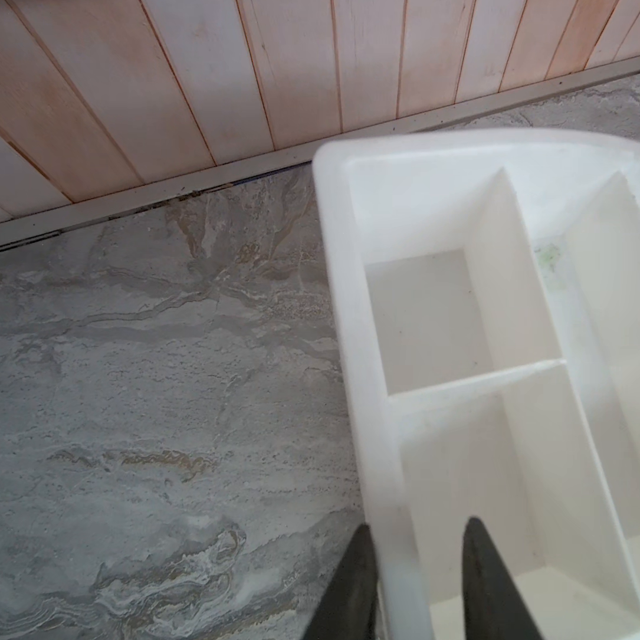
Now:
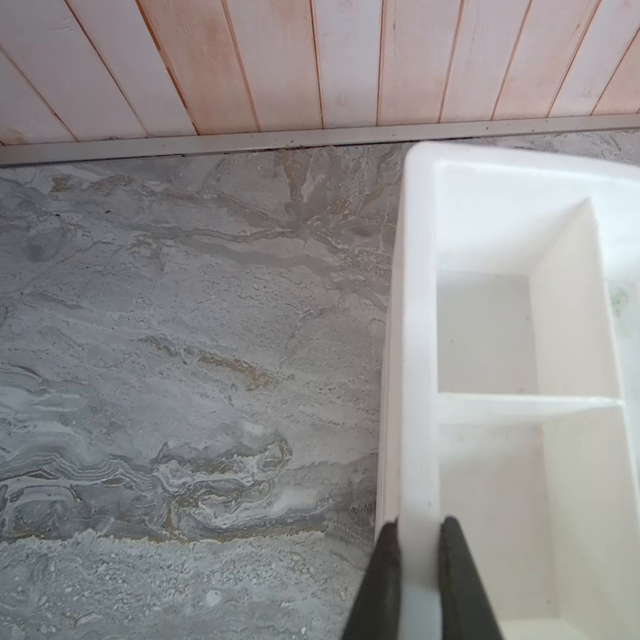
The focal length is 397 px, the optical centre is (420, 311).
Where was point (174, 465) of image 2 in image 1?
[117, 586]
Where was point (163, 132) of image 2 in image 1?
[30, 209]
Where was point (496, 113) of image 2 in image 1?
[400, 110]
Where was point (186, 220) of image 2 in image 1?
[75, 309]
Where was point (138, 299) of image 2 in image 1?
[37, 412]
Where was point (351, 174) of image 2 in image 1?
[254, 213]
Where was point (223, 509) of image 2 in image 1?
[181, 617]
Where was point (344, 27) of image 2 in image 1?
[206, 57]
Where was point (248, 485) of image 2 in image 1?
[204, 583]
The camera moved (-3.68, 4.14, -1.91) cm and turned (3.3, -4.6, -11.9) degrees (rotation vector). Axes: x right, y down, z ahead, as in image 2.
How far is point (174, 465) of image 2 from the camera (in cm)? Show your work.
In image 1: (117, 586)
Lens distortion: small, but non-square pixels can throw off triangulation
Depth by eye ≈ 31.4 cm
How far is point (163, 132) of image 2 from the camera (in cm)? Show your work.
In image 1: (30, 209)
Lens distortion: small, but non-square pixels can throw off triangulation
Depth by eye ≈ 42.6 cm
